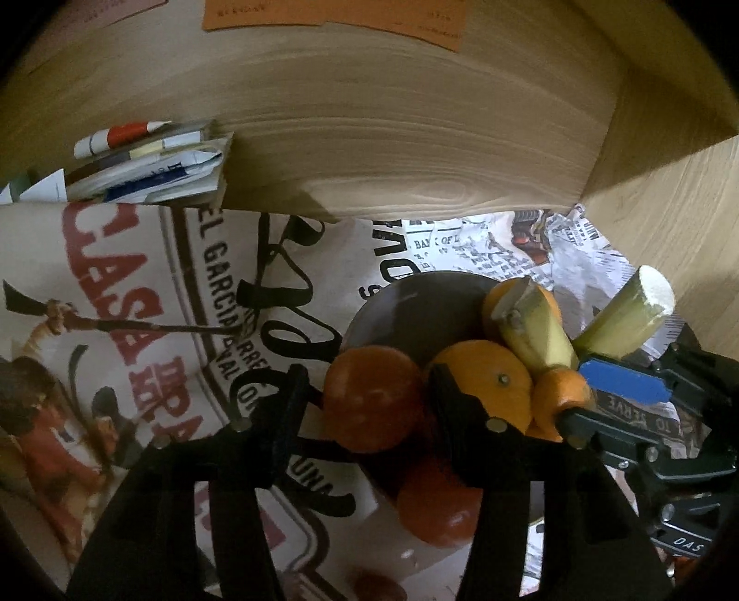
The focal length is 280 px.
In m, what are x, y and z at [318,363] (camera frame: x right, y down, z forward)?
(-0.034, 0.043, 0.180)

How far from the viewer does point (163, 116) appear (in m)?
0.132

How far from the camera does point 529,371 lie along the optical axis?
5.27 inches

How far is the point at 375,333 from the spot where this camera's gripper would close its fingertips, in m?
0.046

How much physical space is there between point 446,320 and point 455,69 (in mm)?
216

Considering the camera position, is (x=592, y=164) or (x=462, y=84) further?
(x=592, y=164)

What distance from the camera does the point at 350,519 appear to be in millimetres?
115

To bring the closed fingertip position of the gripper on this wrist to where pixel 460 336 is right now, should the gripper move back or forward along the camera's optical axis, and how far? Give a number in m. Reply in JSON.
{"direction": "forward", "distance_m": 0.042}

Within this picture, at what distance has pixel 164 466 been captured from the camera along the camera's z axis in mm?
52

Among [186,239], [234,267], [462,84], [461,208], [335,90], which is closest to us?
[186,239]

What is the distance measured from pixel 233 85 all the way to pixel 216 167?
104mm

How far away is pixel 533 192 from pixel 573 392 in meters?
0.320

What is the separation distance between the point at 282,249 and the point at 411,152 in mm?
155

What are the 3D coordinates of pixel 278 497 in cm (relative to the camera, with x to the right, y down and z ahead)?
(-4.8, 10.5, 11.7)

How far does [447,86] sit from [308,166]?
5.66 inches

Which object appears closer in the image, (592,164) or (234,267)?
(234,267)

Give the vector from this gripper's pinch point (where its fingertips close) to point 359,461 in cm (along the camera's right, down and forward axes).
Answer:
(-0.5, 5.6, 0.8)

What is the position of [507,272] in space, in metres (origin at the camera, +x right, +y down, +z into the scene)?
(0.156, -0.029, 0.296)

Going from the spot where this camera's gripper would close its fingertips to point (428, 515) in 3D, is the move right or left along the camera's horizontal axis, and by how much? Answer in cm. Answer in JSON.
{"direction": "right", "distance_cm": 2.2}

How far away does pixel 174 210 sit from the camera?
0.092m

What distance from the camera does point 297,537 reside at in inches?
4.09

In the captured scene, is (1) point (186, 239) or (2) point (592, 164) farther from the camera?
(2) point (592, 164)

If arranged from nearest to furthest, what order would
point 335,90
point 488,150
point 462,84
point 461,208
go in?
point 335,90, point 462,84, point 488,150, point 461,208

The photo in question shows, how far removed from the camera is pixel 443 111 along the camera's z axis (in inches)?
8.36

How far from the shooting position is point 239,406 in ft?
0.477

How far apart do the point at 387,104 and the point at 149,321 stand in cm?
22.8

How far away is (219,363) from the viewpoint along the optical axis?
0.545ft
